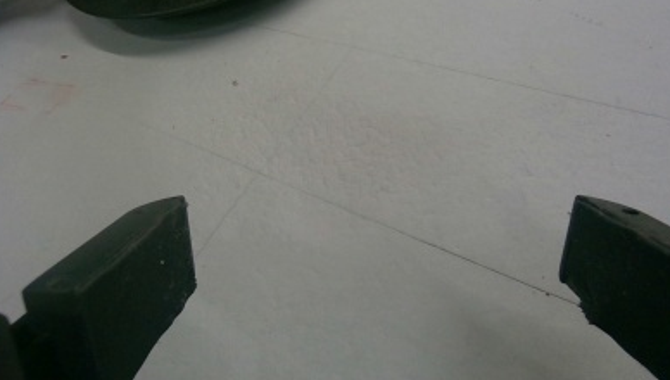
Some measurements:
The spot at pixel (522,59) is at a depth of one hundred eighty-four millimetres.
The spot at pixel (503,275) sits one hundred thirty-one millimetres from the camera.
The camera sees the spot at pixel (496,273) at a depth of one hundred thirty-one millimetres.
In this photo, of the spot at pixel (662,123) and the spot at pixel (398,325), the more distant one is the spot at pixel (662,123).
